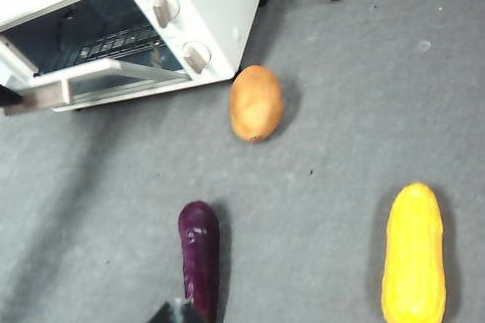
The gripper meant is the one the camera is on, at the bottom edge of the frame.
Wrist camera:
**Question:** How far forward until the jaws are level with the potato seen at 256,102 (mm)?
**Answer:** 401 mm

**Question:** Is the potato seen at 256,102 higher or lower than the gripper's aim point in the wrist camera, and by what distance (mm)?
**Answer:** up 18 mm

**Question:** quick check: the potato seen at 256,102 left or right of the tool tip
**Answer:** right

